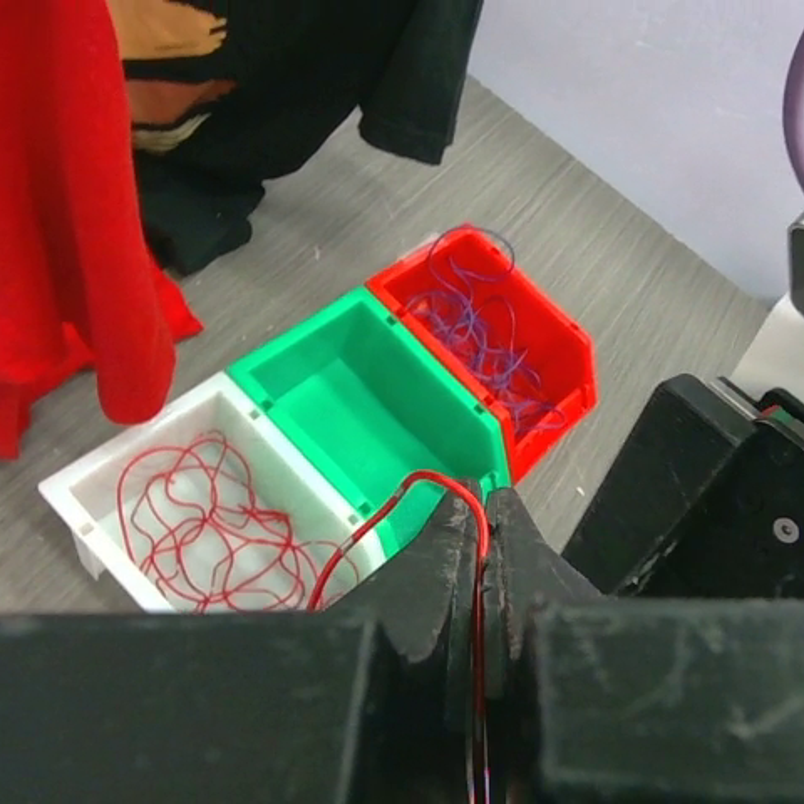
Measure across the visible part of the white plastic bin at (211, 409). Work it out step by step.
True size: about 11.9 cm
Edge pixels: (116, 579), (307, 461)
Size in the image = sqrt((307 - 116)^2 + (579 - 461)^2) = 225 px
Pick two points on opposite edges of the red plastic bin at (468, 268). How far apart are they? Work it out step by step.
True size: about 17.8 cm
Edge pixels: (427, 244), (566, 429)
Size in the image = sqrt((566 - 427)^2 + (429 - 244)^2) = 231 px
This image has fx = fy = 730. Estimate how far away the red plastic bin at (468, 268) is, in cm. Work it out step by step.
Distance = focal length * true size / size in the image = 730 * 17.8 / 231 = 56.3 cm
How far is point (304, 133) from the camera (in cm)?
52.7
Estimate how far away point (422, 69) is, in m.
0.442
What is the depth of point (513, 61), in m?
0.788
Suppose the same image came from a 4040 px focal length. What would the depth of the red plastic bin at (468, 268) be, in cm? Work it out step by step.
Distance = focal length * true size / size in the image = 4040 * 17.8 / 231 = 311.3 cm
